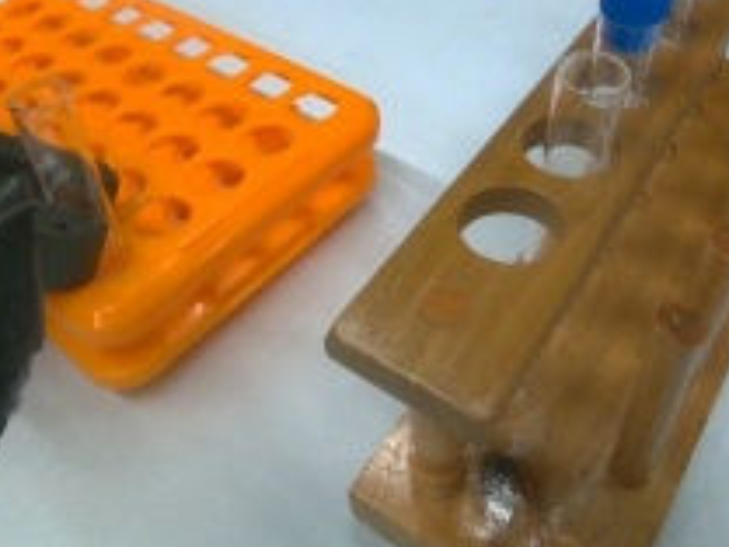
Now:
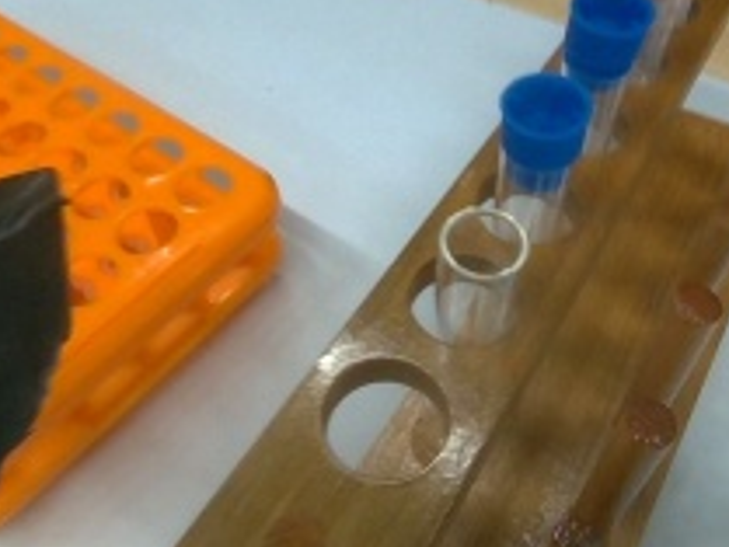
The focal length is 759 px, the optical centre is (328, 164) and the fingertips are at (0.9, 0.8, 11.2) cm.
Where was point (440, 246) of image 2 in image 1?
[553, 84]
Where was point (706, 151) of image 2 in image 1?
out of view
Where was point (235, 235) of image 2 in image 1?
[342, 146]
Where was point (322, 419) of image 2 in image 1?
[457, 229]
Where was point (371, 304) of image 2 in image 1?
[487, 154]
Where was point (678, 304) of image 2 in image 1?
out of view
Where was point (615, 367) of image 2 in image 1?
[687, 262]
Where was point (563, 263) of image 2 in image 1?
[651, 119]
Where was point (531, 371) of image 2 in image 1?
[626, 204]
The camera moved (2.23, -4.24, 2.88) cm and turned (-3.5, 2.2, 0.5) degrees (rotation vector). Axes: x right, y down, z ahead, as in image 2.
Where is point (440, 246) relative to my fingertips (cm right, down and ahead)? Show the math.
Same point in image 1: (553, 84)
Lens distortion: small
Corrected for the turn = (553, 84) rotated by (3.5, -2.2, -0.5) degrees = (522, 36)
Shift in y = 36 - 246 = -210 px
Pixels from centre = 36 - 164 = -128 px
Depth = (focal length * move down - pixels from centre * move ahead) / shift = (759 * (-4.24) - (-128) * 2.88) / (-210) = (-3218.16 - (-368.64)) / (-210) = -2849.52 / (-210) = 13.6 cm
Right of the camera = (x - centre x) * depth / focal length = (440 - 328) * 13.6 / 759 = 2.0 cm
Down from the camera = (y - centre y) * depth / focal length = (246 - 164) * 13.6 / 759 = 1.5 cm
From the fingertips = (right, down, depth) - fingertips = (2.0, 1.5, 13.6) - (0.9, 0.8, 11.2) = (1.1, 0.7, 2.4) cm
If I closed now, would that point be between the fingertips? no
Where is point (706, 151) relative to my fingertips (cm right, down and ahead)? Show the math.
Same point in image 1: out of view, so can't triangulate
Depth ≈ 26.8 cm
Right of the camera = (x - centre x) * depth / focal length = (706 - 328) * 26.8 / 759 = 13.3 cm
Down from the camera = (y - centre y) * depth / focal length = (151 - 164) * 26.8 / 759 = -0.5 cm
From the fingertips = (right, down, depth) - fingertips = (13.3, -0.5, 26.8) - (0.9, 0.8, 11.2) = (12.4, -1.3, 15.6) cm
If I closed now, would that point be between the fingertips? no
